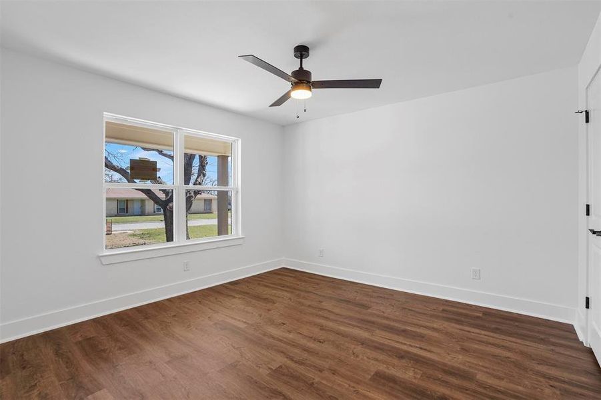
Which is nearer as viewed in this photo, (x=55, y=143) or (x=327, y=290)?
(x=55, y=143)

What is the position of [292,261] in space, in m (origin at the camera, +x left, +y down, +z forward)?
(0.14, 1.11, 5.29)

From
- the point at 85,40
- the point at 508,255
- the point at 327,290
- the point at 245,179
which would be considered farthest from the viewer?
the point at 245,179

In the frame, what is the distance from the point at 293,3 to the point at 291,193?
3.55 meters

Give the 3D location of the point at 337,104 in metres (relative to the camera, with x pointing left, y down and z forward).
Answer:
(-0.52, -1.34, 4.11)

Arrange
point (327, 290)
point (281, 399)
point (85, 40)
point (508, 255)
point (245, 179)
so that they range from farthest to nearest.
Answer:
point (245, 179), point (327, 290), point (508, 255), point (85, 40), point (281, 399)

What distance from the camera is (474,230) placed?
3.47 meters

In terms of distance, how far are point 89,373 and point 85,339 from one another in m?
0.62

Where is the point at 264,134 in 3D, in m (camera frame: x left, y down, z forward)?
(0.63, -1.14, 5.12)

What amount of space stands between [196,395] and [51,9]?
2.82 m

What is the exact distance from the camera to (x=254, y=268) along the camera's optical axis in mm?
4902

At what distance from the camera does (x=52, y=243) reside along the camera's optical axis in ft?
9.43

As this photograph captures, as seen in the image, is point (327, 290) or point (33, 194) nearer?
point (33, 194)

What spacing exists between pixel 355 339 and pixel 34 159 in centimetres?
342

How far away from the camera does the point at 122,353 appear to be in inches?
94.3

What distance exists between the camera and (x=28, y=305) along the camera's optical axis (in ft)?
8.94

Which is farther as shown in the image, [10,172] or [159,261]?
[159,261]

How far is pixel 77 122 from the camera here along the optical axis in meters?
3.05

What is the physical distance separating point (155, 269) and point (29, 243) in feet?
4.11

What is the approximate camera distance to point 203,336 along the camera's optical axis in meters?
2.70

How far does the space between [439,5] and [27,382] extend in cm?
384

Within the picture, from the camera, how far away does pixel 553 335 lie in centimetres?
266

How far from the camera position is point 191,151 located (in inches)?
167
